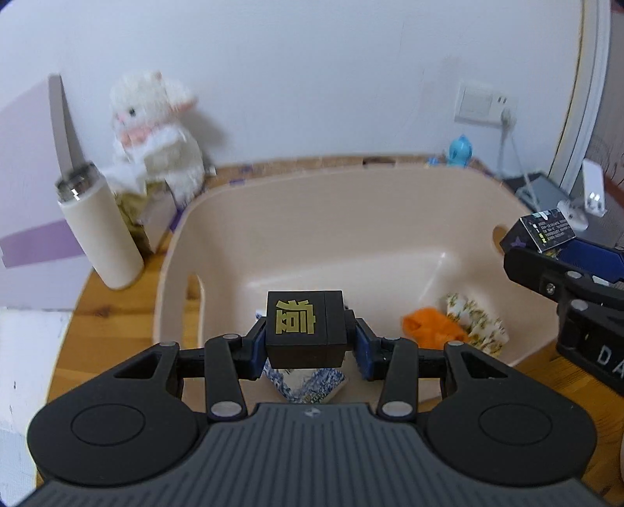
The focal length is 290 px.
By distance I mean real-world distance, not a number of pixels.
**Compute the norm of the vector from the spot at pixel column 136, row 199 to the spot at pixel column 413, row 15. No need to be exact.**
54 centimeters.

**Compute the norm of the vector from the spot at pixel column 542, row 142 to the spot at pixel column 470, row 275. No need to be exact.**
59 centimeters.

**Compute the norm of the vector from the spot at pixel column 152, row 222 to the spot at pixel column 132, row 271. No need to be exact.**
7 centimeters.

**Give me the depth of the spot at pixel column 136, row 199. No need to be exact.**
34 centimeters.

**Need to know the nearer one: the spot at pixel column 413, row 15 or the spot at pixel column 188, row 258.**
The spot at pixel column 188, row 258.

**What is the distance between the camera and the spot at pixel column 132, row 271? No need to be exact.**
31 centimeters.

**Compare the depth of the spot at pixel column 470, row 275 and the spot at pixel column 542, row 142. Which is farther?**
The spot at pixel column 542, row 142.

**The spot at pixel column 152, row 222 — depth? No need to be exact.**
35 centimeters.

